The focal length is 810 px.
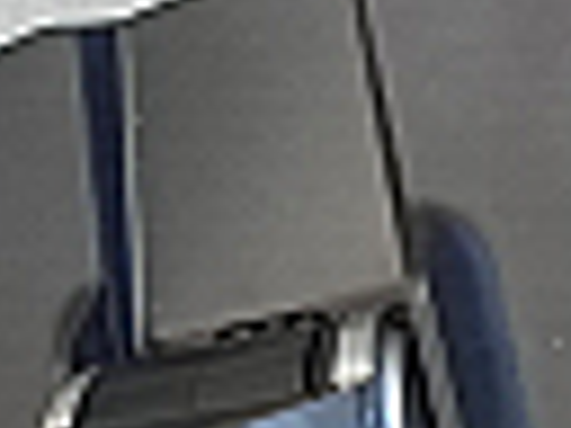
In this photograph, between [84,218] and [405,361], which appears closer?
[405,361]

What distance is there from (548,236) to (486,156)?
0.169 feet

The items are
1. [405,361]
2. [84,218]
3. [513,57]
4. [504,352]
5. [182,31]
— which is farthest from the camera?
[182,31]

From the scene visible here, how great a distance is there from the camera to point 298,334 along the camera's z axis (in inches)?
14.02

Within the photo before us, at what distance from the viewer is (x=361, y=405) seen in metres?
0.32

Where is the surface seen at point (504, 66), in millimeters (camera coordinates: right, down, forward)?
(111, -74, 417)

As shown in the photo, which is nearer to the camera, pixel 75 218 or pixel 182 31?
pixel 75 218

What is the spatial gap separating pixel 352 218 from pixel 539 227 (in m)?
0.11

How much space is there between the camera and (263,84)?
0.52 metres

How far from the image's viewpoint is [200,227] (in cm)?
51.1

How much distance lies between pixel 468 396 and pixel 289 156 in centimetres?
19.2

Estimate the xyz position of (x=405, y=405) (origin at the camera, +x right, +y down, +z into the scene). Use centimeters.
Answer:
(4.9, 7.9, 32.5)

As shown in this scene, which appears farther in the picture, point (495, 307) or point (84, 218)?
point (84, 218)

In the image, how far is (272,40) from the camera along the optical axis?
52.8cm

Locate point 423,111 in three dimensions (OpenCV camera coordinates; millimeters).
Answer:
(72, -53, 427)

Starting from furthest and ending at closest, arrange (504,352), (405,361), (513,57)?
(513,57)
(504,352)
(405,361)

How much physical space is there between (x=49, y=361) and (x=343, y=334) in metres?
0.24

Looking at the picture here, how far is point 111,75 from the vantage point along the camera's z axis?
553mm

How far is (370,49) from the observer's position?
0.47m

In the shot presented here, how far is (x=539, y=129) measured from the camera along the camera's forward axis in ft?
1.32

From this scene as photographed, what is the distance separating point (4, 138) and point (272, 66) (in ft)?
0.61

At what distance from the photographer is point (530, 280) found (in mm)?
387

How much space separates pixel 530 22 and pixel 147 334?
28.7 centimetres
